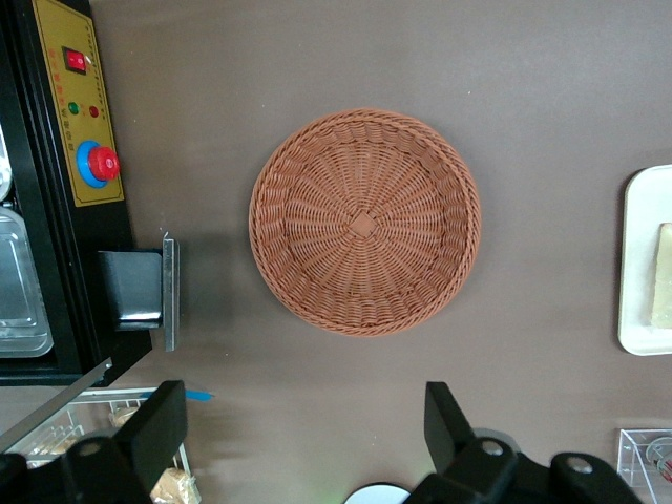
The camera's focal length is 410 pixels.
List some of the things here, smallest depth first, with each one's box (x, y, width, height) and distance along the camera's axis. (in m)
1. black machine: [0, 0, 151, 385], 0.452 m
2. clear plastic container: [0, 126, 13, 77], 0.467 m
3. clear plastic container: [0, 208, 52, 150], 0.519 m
4. white rectangular tray: [618, 165, 54, 190], 0.523 m
5. round wicker tray: [249, 109, 232, 228], 0.552 m
6. clear acrylic box: [616, 428, 56, 76], 0.632 m
7. white wire basket: [7, 387, 186, 91], 0.692 m

